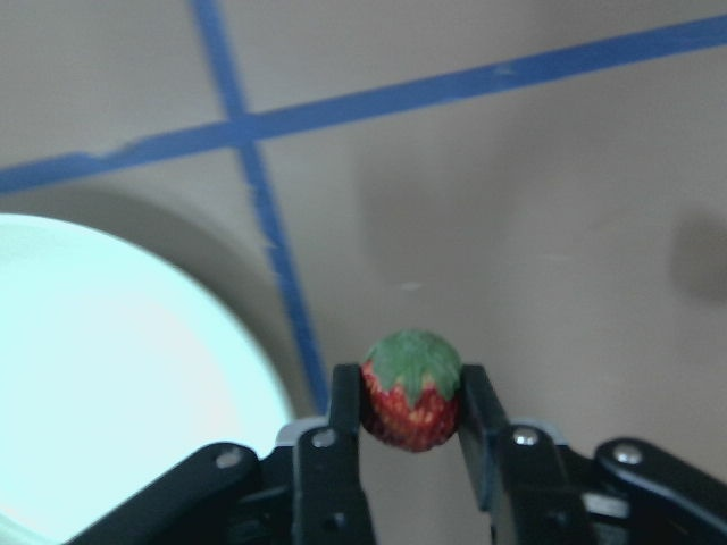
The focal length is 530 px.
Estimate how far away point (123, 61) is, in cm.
20.0
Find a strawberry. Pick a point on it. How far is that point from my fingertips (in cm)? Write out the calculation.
Where the fingertips would meet: at (410, 399), depth ≈ 15.9 cm
Strawberry: at (410, 369), depth ≈ 14.6 cm
Ahead = object depth - fingertip depth = 14.6 - 15.9 = -1.3 cm
Right of the fingertips ≈ -0.1 cm
Down from the fingertips ≈ -1.1 cm
Straight-line distance = √(ahead² + right² + down²) = √((-1.3)² + (-0.1)² + (-1.1)²) = 1.7 cm
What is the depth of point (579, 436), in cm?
25.6
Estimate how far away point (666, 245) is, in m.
0.219
